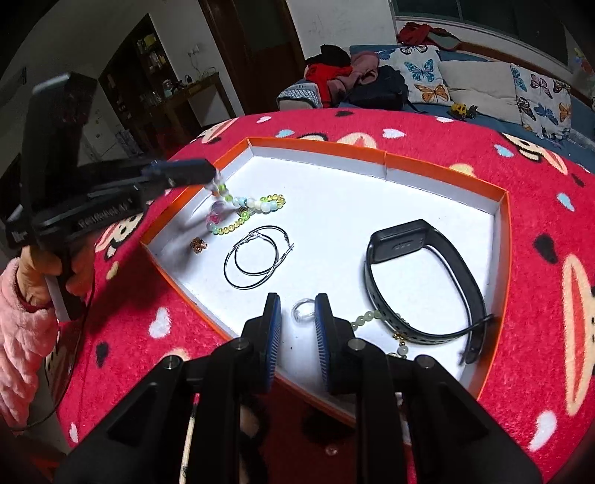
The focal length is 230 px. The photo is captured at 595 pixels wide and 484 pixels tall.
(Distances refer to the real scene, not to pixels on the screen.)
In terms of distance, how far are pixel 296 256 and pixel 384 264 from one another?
0.065 metres

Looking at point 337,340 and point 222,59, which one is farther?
point 222,59

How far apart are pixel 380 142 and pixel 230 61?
2.361m

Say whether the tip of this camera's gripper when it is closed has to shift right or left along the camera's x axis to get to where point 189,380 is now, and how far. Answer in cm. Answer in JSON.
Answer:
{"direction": "left", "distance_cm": 4.0}

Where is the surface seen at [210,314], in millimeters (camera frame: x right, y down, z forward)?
(-66, 54, 158)

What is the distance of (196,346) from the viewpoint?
0.485ft

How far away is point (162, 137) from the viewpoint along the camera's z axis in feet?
6.953

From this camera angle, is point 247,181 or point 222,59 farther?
point 222,59

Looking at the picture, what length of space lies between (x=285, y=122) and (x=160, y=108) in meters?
2.027

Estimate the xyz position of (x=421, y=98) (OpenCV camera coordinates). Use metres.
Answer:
(0.741, -0.868, 1.022)

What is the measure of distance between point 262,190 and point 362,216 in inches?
4.42

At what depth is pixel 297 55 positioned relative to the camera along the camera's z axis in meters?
1.468

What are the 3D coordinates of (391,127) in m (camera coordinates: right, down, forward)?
(0.130, -0.161, 0.272)

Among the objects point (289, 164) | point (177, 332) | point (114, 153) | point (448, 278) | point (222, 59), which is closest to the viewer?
point (448, 278)

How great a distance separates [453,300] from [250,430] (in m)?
0.152

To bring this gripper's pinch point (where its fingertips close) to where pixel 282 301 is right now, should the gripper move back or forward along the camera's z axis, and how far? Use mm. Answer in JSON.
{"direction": "forward", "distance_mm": 25}

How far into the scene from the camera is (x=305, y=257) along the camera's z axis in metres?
0.171

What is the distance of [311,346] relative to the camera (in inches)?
5.10

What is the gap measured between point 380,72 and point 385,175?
52.71 inches

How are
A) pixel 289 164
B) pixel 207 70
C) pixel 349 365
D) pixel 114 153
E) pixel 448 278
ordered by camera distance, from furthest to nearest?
pixel 114 153
pixel 207 70
pixel 289 164
pixel 448 278
pixel 349 365

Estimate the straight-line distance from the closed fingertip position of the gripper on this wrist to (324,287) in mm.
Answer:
29

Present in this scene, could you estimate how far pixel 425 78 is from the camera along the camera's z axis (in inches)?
39.50

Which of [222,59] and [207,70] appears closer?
[222,59]

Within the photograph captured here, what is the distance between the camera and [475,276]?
12.3cm

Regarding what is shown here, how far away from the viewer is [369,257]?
13.5 centimetres

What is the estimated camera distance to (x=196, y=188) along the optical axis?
245mm

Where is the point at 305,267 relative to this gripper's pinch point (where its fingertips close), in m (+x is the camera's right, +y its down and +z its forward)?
(0.004, -0.019, 0.037)
